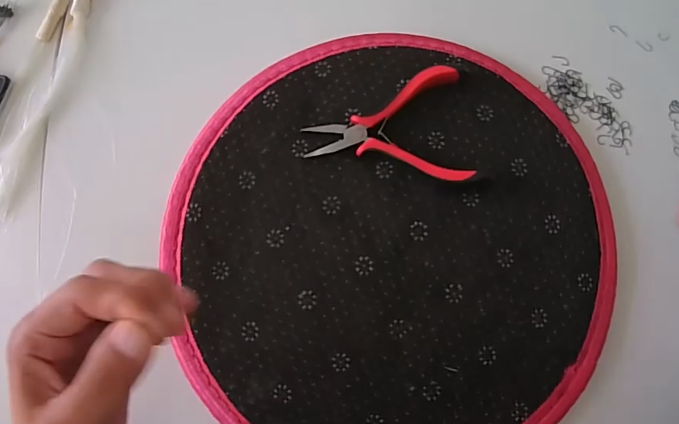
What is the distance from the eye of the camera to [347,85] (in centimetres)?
31.5

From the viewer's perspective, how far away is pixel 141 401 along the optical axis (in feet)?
0.901

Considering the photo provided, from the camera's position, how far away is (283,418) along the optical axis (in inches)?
10.40

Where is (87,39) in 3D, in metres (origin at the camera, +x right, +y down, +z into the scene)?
(-0.219, -0.159, 0.360)

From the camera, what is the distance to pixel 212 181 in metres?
0.303

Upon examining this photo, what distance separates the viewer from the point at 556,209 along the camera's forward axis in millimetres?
288

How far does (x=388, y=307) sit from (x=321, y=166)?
98 mm

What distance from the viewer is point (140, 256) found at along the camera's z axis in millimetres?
312

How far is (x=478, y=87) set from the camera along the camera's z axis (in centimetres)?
30.9

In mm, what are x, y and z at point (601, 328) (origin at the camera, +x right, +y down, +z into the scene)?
(171, 71, 267)

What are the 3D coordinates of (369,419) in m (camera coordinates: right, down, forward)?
(0.019, 0.121, 0.260)

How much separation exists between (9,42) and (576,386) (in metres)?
0.569

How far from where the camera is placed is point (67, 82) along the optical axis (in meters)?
0.348

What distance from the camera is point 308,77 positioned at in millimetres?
318
